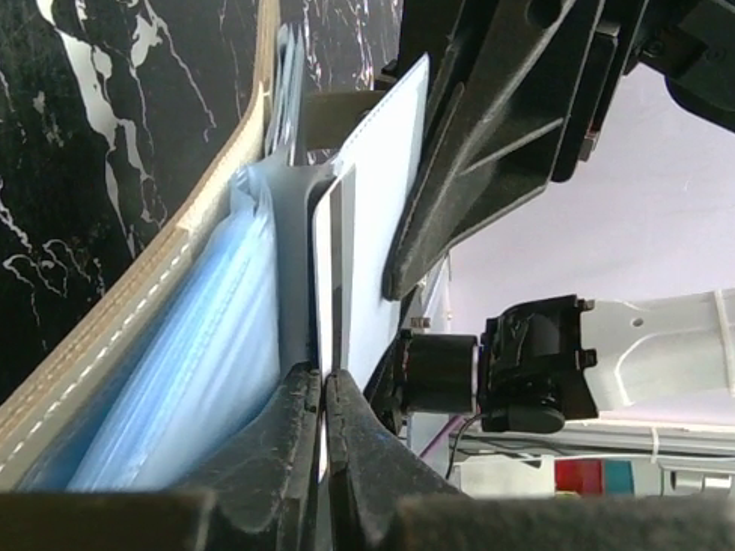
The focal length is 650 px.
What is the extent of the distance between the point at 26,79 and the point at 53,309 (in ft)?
0.178

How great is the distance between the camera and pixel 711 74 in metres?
0.252

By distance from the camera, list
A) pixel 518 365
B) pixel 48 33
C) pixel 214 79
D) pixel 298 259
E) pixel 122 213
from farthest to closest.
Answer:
pixel 518 365
pixel 214 79
pixel 122 213
pixel 48 33
pixel 298 259

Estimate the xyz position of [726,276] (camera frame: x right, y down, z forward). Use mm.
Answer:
(383, 1, 713)

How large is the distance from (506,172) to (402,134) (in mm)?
69

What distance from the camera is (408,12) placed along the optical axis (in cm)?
17.9

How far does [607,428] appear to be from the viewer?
0.799 metres

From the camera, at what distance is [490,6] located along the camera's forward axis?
0.579ft

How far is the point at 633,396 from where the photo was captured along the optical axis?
0.440 m

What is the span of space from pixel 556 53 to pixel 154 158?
0.402 ft

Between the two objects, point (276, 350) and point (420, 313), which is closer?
point (276, 350)

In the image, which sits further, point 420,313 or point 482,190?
point 420,313

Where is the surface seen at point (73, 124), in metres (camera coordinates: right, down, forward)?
(-0.075, -0.038, 0.162)

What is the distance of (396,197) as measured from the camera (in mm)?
160

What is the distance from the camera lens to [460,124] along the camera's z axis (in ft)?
0.559

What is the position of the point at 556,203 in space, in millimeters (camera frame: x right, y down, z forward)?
(205, -77, 726)

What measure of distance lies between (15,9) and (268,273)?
9.0 cm

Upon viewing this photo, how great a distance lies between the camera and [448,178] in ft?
0.558

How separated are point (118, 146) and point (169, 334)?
0.337ft

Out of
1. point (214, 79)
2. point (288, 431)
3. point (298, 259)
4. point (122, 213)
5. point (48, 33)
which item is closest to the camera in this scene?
point (288, 431)

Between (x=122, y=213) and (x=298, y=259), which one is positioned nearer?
(x=298, y=259)

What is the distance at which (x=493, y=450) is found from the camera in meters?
0.828

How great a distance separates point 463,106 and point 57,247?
0.354 ft
